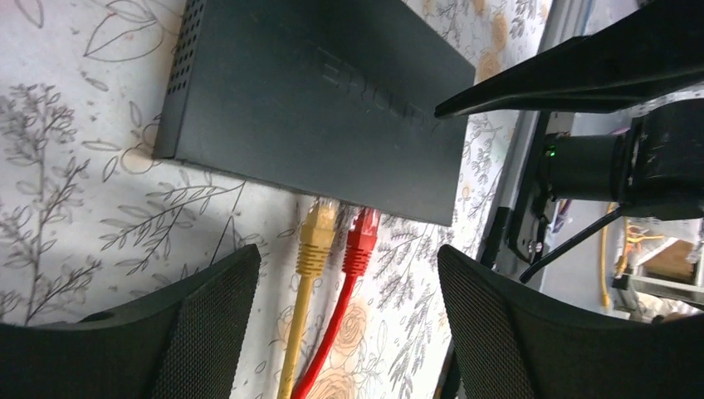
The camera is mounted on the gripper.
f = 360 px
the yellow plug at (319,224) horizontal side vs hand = Left
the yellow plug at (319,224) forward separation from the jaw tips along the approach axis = 1.2 cm
